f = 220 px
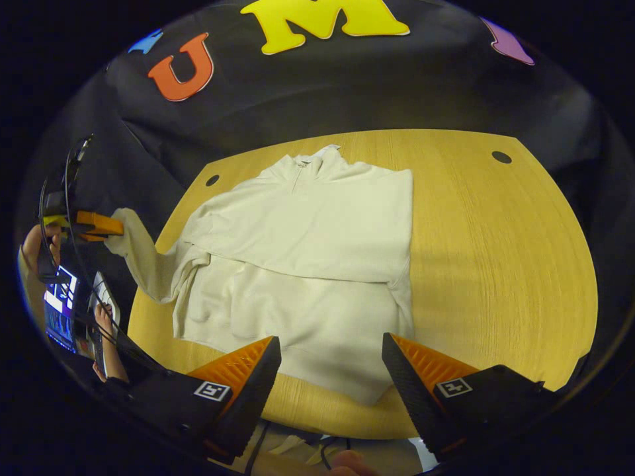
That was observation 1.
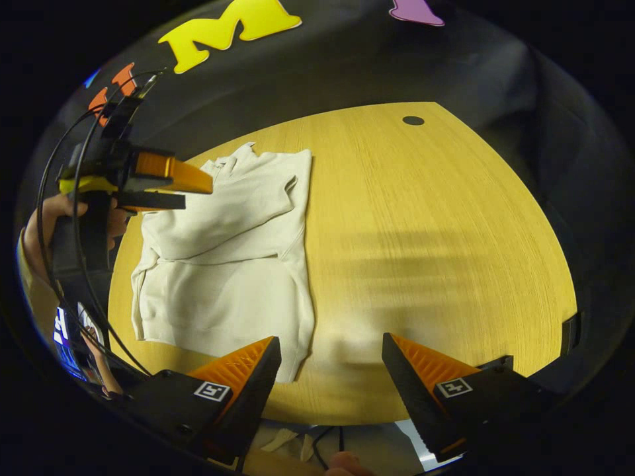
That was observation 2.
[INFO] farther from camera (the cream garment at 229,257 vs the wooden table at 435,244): cream garment
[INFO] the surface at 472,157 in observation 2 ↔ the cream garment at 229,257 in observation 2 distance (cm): 49.2
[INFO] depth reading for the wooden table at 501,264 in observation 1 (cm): 22.5
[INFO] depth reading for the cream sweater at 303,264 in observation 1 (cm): 32.1
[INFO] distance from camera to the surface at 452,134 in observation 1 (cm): 44.0
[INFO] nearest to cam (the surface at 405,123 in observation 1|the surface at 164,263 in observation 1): surface at 164,263 in observation 1
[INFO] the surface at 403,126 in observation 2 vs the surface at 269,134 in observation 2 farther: surface at 269,134 in observation 2
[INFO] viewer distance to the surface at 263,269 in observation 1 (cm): 34.0
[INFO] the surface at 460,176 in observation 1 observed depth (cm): 34.6
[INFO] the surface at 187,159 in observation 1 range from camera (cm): 72.2
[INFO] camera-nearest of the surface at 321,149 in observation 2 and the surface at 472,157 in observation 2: surface at 472,157 in observation 2
